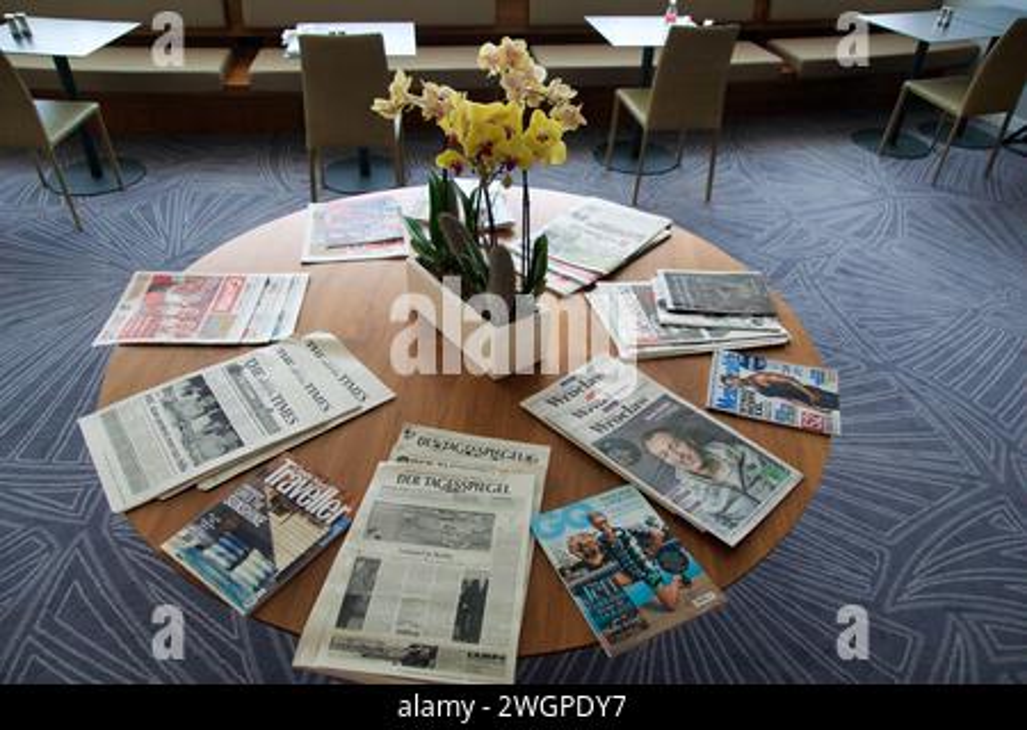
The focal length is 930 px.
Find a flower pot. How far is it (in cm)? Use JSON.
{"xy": [478, 329], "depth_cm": 202.3}
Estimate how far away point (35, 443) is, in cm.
298.7
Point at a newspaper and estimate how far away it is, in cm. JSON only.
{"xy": [667, 448], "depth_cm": 188.0}
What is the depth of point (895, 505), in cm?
286.1
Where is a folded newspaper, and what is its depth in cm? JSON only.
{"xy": [217, 420], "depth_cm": 191.3}
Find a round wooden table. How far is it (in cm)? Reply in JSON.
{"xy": [464, 409], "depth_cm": 197.7}
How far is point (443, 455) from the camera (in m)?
1.856
